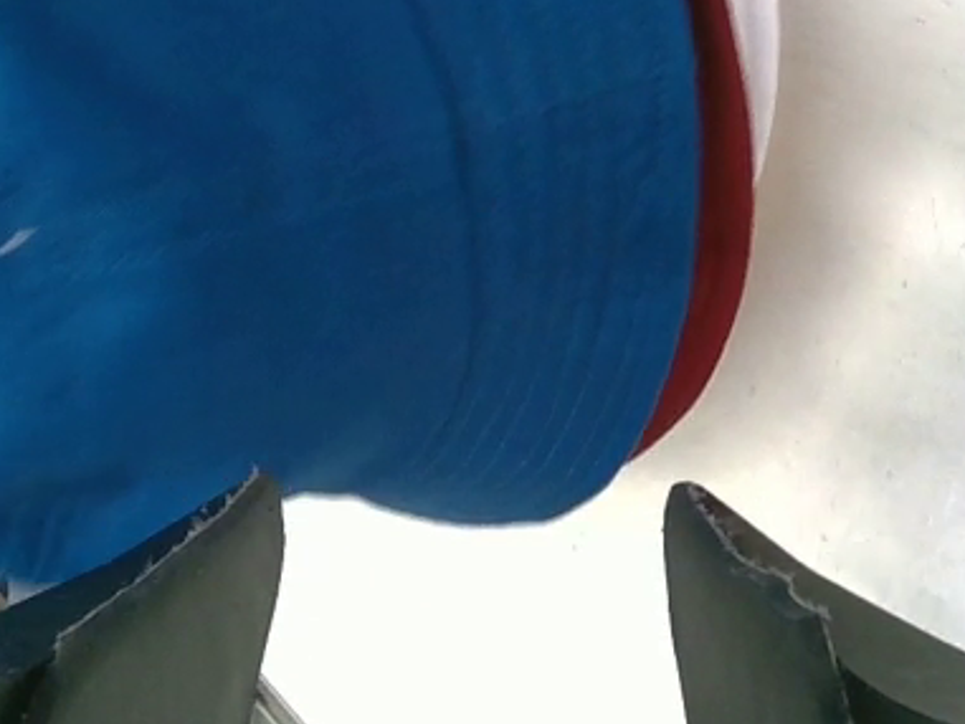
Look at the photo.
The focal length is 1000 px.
Please say distance from gripper finger tip until the navy blue hat.
A. 0.075 m
B. 0.154 m
C. 0.318 m
D. 0.036 m
A

